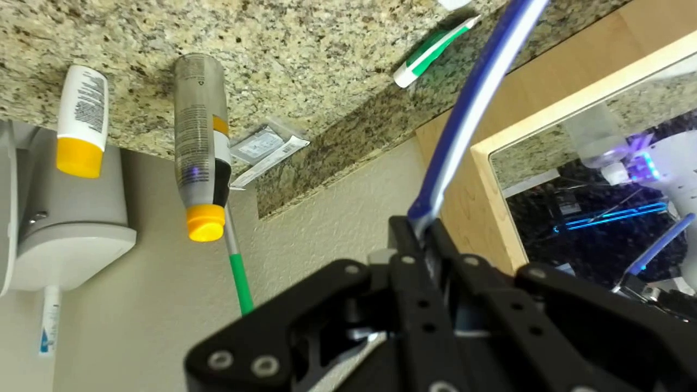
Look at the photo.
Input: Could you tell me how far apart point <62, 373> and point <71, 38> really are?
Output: ~104.1 cm
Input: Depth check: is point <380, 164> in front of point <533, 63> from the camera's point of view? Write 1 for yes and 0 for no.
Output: 0
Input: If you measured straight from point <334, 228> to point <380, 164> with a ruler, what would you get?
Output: ~11.5 cm
